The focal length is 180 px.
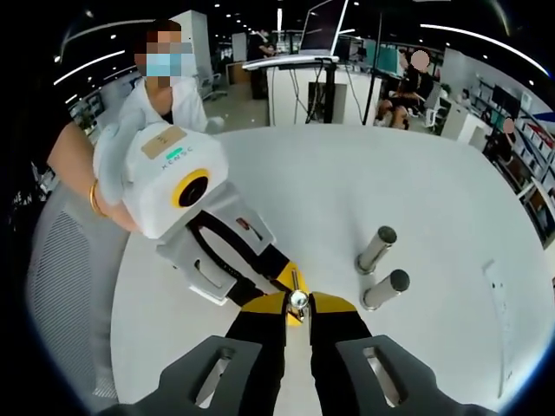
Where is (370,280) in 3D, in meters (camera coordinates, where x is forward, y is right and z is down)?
(0.178, 0.090, 0.077)

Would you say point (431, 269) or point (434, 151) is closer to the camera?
point (431, 269)

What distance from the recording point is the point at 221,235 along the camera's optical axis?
0.142m

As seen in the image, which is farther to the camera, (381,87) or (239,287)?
(381,87)

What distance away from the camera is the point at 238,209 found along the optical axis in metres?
0.146

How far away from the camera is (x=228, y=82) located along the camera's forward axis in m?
3.572

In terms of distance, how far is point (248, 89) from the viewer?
3398mm

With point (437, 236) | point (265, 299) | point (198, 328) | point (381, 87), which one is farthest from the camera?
point (381, 87)

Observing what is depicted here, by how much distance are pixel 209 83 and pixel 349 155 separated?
4242 mm

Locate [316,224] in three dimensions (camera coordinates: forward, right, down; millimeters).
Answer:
(229, 35, 18)

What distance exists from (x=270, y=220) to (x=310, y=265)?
78 mm

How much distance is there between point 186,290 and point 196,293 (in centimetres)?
1.5

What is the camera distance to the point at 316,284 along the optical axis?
18.0 centimetres

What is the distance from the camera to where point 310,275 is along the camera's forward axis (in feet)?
0.612

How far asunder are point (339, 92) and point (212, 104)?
8.706 ft

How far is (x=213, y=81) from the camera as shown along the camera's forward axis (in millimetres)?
3109

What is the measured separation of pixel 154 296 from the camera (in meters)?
0.160

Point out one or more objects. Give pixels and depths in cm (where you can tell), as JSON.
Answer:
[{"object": "cotter pin", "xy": [299, 299], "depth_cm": 11.4}, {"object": "white table", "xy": [416, 182], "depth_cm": 28.4}, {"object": "gold bangle", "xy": [92, 198]}]
